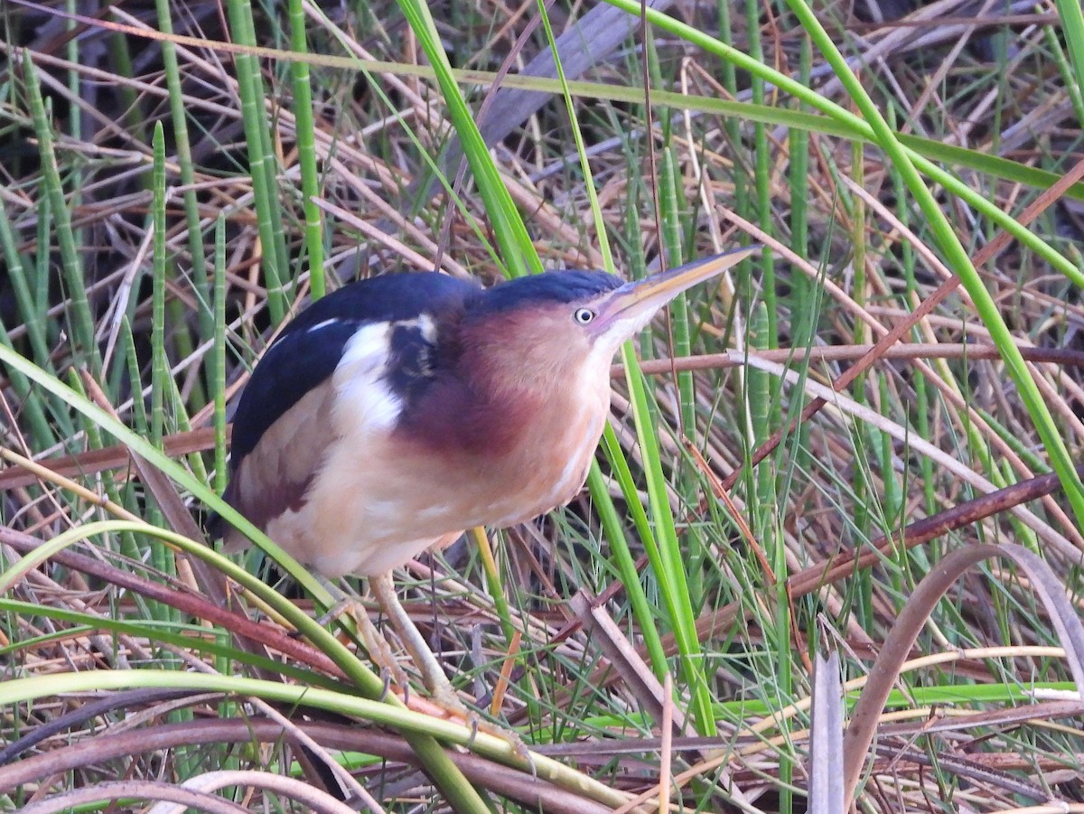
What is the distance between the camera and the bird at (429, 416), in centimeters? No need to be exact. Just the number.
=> 58
